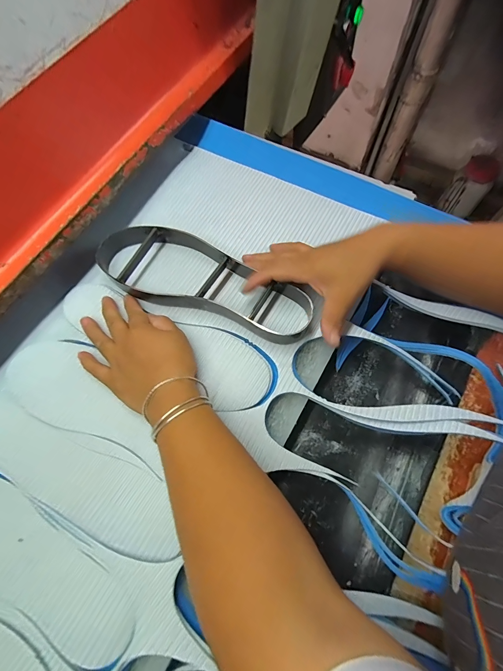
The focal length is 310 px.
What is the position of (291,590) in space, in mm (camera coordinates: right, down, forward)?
(25, 155, 190)

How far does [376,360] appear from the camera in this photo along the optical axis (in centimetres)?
40.2

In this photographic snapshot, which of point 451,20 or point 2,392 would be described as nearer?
point 2,392

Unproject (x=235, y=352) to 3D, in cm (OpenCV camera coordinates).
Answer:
(-1.8, 2.0, 36.4)

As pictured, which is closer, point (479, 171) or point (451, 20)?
point (451, 20)

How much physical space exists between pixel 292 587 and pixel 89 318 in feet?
1.092

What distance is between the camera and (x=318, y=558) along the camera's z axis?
0.222 meters

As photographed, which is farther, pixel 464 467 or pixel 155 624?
pixel 464 467

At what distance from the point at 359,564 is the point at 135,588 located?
213 millimetres

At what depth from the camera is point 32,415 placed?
13.26 inches

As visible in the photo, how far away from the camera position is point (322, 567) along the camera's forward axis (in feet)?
0.710

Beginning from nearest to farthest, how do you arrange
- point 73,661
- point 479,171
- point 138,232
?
point 73,661 → point 138,232 → point 479,171

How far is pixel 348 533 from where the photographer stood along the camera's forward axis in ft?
1.073

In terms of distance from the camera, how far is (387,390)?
1.258ft

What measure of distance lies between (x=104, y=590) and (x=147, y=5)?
64.4 cm

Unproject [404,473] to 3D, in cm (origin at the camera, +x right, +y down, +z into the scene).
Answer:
(16.5, 14.8, 33.6)

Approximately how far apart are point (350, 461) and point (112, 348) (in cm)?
29.8

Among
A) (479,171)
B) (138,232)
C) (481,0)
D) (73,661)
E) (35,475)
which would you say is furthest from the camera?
(479,171)

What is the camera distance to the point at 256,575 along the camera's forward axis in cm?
19.4

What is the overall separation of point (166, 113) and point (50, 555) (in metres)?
0.507

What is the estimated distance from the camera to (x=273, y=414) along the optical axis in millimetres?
349

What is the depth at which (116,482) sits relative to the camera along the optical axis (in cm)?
31.5

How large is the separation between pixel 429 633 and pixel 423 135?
6.331 feet
